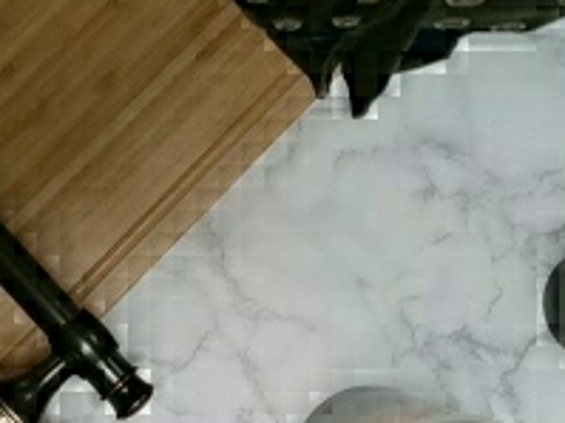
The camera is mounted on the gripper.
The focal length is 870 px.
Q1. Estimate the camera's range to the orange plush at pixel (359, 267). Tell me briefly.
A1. I can't find the orange plush in this picture.

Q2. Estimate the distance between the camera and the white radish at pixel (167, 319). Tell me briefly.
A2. I don't see a white radish.

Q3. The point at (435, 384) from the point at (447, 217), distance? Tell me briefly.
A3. Approximately 103 mm.

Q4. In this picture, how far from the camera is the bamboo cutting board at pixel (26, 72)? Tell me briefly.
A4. Around 507 mm.

